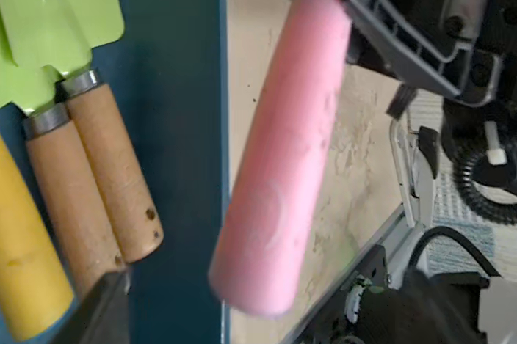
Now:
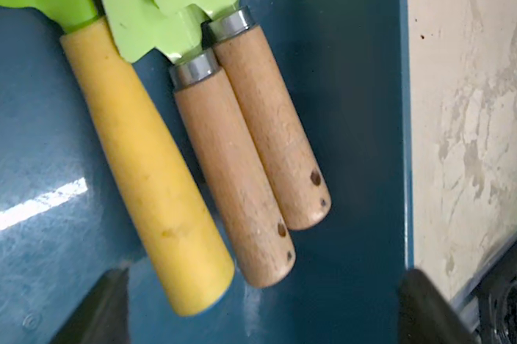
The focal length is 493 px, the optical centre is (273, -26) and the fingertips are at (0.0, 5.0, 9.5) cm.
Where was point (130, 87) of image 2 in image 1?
out of view
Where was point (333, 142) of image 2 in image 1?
[168, 184]
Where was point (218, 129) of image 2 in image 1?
[65, 172]
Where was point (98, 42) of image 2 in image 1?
out of view
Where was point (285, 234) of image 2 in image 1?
[121, 264]
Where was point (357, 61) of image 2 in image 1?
[188, 113]
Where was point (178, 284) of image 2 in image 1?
[19, 309]
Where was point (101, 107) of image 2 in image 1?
out of view
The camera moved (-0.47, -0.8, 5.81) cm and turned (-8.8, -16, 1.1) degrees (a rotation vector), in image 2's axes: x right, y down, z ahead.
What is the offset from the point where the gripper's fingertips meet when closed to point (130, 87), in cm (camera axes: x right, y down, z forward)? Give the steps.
Same point in image 1: out of view, so can't triangulate
Estimated depth ≈ 16.6 cm
Right of the camera ≈ -4.8 cm
Down from the camera ≈ 3.6 cm
From the fingertips = (right, down, depth) - fingertips = (-4.8, 3.6, 16.6) - (0.0, 5.0, 9.5) = (-4.8, -1.4, 7.1) cm
Between the fingers? no
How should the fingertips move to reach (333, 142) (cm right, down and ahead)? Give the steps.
Same point in image 1: (168, 184)
Lens distortion: small, but non-square pixels can throw off triangulation
Estimated depth ≈ 22.5 cm
Right of the camera ≈ 2.8 cm
Down from the camera ≈ 7.2 cm
From the fingertips = (right, down, depth) - fingertips = (2.8, 7.2, 22.5) - (0.0, 5.0, 9.5) = (2.8, 2.2, 13.0) cm
Between the fingers? no
